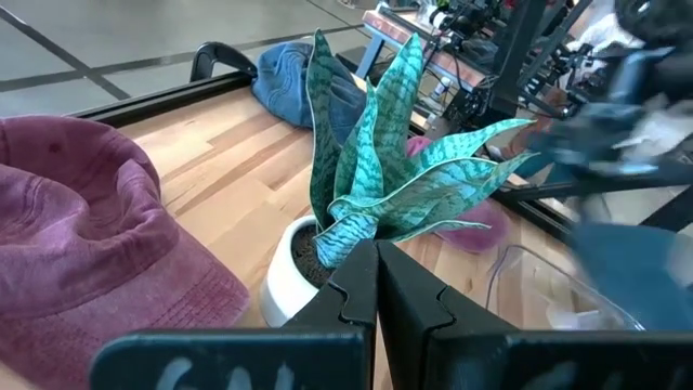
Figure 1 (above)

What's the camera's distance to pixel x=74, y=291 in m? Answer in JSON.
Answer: {"value_m": 0.22}
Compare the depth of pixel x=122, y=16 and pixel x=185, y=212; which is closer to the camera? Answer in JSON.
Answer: {"value": "pixel x=185, y=212"}
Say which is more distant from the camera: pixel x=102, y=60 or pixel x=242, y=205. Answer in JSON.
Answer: {"value": "pixel x=102, y=60"}
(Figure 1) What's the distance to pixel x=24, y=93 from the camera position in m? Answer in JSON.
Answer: {"value_m": 1.56}
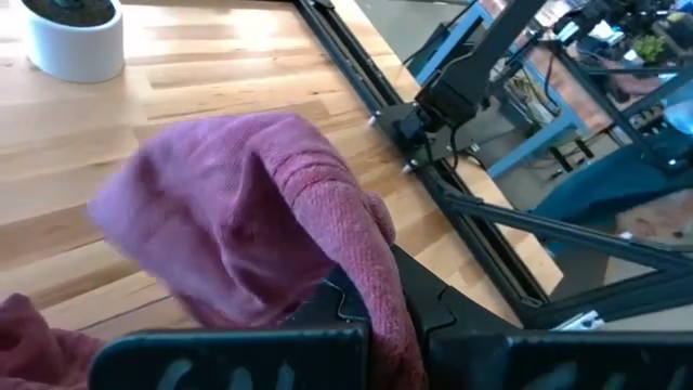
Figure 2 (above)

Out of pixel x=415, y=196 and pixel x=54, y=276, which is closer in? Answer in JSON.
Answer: {"value": "pixel x=54, y=276"}
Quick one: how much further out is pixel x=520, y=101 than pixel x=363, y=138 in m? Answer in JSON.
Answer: {"value_m": 1.81}
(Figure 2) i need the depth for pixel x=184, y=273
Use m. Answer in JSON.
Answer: {"value_m": 0.15}
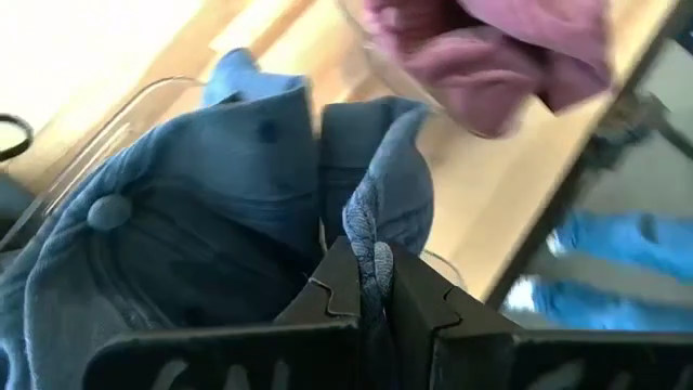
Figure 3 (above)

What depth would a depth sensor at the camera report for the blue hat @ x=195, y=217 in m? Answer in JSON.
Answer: {"value_m": 0.15}
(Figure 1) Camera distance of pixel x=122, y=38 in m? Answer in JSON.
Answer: {"value_m": 2.27}
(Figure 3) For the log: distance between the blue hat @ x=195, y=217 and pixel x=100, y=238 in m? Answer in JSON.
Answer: {"value_m": 0.04}
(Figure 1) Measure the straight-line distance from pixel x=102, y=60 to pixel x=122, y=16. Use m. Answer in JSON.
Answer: {"value_m": 0.72}
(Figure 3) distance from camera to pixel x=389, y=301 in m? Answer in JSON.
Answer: {"value_m": 0.09}
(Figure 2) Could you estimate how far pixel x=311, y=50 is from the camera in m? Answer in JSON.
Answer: {"value_m": 0.64}
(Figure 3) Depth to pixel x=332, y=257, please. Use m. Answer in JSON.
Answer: {"value_m": 0.09}
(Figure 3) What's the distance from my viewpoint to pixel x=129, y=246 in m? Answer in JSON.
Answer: {"value_m": 0.15}
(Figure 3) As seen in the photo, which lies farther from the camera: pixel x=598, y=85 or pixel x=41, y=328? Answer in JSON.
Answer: {"value": "pixel x=598, y=85"}
